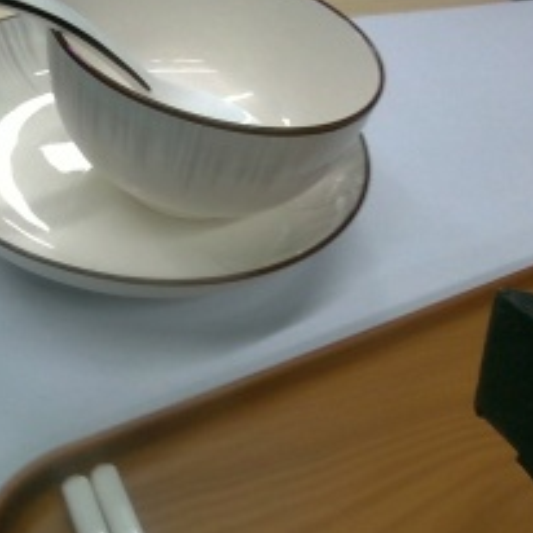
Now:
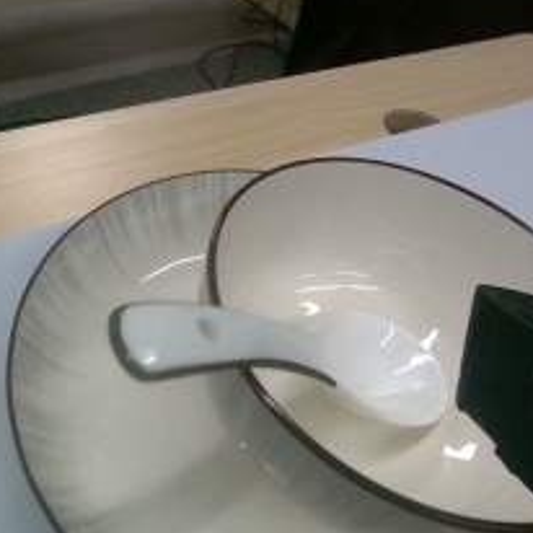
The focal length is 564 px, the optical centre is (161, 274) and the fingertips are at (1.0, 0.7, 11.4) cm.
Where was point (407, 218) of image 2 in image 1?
[234, 8]
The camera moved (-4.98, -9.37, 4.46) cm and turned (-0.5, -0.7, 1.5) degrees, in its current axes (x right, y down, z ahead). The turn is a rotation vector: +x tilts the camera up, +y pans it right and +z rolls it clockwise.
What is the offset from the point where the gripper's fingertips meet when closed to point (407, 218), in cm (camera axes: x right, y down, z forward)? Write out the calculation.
Same point in image 1: (234, 8)
Lens distortion: small
Corrected for the turn = (234, 8) rotated by (0.5, 0.7, -1.5) degrees = (234, 0)
Disparity in y = 0 - 218 = -218 px
Pixels from centre = 0 - 274 = -274 px
Depth = (focal length * move down - pixels from centre * move ahead) / disparity = (564 * (-9.37) - (-274) * 4.46) / (-218) = (-5284.68 - (-1222.04)) / (-218) = -4062.64 / (-218) = 18.6 cm
Right of the camera = (x - centre x) * depth / focal length = (407 - 161) * 18.6 / 564 = 8.1 cm
Down from the camera = (y - centre y) * depth / focal length = (218 - 274) * 18.6 / 564 = -1.8 cm
From the fingertips = (right, down, depth) - fingertips = (8.1, -1.8, 18.6) - (1.0, 0.7, 11.4) = (7.1, -2.5, 7.2) cm
Between the fingers? no
